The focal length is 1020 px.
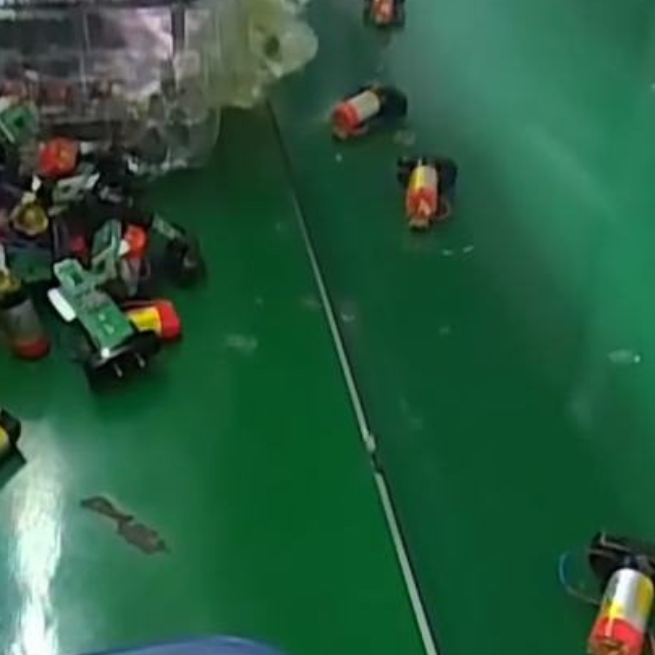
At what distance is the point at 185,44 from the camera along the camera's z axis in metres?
0.496

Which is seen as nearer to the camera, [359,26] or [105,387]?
[105,387]

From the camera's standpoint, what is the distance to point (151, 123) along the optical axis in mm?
523

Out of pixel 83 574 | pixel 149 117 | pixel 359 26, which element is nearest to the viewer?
pixel 83 574

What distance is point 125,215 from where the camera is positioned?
1.519ft

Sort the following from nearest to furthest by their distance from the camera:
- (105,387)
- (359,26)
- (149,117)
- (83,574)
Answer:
(83,574) < (105,387) < (149,117) < (359,26)

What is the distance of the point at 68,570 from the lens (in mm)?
351

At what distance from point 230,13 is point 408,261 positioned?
0.500 feet

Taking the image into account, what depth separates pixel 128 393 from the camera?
429 millimetres

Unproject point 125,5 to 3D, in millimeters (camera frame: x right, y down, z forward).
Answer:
(-94, -150, 482)

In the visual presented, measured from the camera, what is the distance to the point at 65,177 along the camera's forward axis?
1.578 feet

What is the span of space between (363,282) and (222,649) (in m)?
0.259

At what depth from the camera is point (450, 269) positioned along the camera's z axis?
1.664ft

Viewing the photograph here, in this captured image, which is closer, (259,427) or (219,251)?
(259,427)

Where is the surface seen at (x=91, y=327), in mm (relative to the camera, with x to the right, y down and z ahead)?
(-96, 0, 424)

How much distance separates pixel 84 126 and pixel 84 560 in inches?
9.79

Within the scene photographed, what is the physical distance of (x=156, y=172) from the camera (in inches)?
21.00

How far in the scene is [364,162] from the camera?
0.625 m

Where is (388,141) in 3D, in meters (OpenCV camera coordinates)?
(0.038, -0.114, 0.624)

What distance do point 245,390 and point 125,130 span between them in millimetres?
163

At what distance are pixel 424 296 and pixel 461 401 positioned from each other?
2.84 inches

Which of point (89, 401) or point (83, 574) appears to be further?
point (89, 401)

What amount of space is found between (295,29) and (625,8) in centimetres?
43.1
